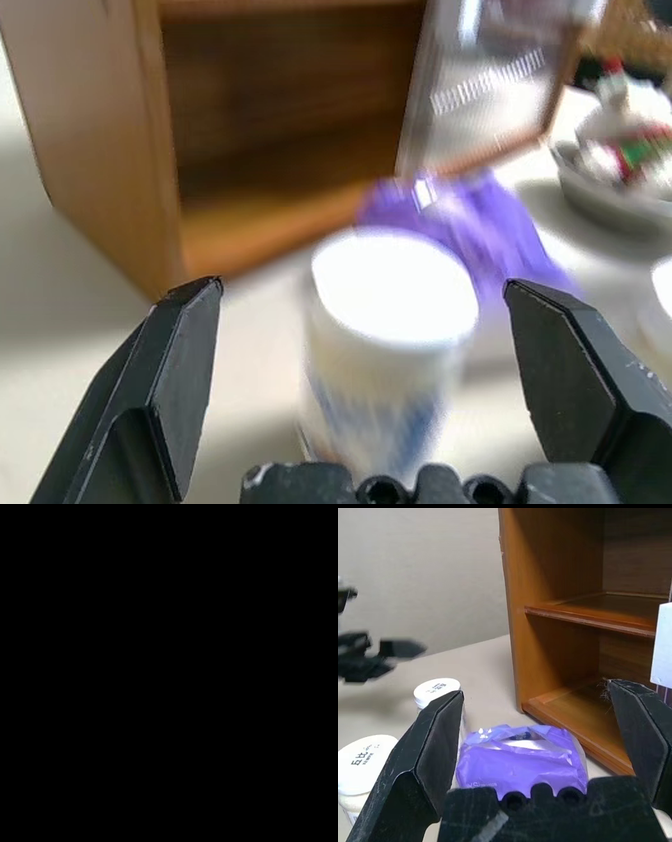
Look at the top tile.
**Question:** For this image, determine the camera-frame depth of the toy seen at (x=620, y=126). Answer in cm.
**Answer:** 40.7 cm

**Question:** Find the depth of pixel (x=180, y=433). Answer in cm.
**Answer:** 7.6 cm

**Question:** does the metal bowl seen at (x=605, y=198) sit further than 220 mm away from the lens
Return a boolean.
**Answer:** true

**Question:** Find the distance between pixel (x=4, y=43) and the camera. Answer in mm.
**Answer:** 285 mm

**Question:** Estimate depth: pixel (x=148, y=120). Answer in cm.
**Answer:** 21.0 cm

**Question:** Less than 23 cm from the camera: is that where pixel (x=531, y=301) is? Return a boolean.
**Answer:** true

